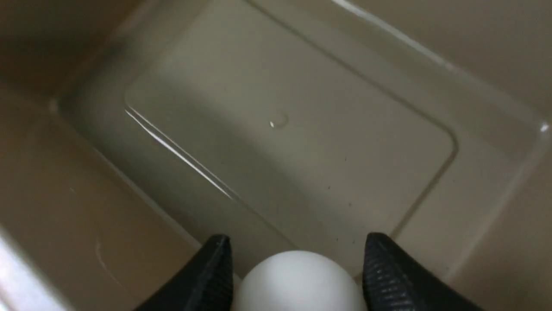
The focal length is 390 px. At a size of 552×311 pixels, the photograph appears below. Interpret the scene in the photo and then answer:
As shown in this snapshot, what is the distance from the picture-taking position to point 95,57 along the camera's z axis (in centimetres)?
23.8

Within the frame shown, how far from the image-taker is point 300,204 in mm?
208

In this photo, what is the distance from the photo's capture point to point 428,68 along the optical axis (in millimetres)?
222

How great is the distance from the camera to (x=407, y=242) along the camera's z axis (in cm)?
20.0

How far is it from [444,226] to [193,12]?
0.188m

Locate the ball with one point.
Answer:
(297, 283)

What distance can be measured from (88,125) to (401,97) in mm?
180

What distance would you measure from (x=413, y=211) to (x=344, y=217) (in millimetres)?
36

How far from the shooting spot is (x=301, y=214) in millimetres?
207

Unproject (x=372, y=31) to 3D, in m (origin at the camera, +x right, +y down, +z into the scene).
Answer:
(0.057, -0.075, 0.230)

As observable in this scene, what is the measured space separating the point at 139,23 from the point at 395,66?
0.512ft

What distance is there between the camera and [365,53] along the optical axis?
22.8cm

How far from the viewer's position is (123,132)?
0.736 feet

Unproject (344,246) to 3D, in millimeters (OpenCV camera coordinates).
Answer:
(35, 45, 201)

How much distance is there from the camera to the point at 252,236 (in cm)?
20.6
